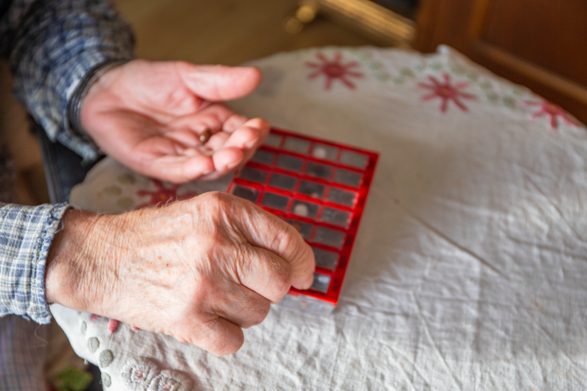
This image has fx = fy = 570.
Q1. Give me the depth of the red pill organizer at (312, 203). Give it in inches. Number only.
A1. 16.5

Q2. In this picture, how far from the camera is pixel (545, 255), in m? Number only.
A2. 0.417

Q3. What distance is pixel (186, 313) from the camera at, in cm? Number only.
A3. 34.6

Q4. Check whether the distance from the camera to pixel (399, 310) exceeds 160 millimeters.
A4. yes

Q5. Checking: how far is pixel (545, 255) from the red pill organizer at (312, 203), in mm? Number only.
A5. 175

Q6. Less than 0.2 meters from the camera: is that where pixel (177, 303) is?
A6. no

